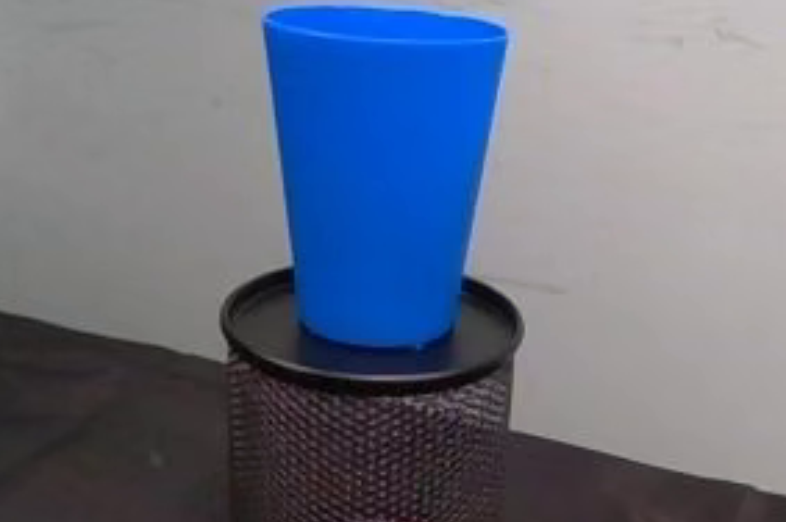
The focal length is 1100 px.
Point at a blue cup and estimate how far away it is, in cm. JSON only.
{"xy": [384, 93], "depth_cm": 25.4}
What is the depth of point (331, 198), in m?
0.271
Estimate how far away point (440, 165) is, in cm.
26.7
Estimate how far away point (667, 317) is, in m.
0.729
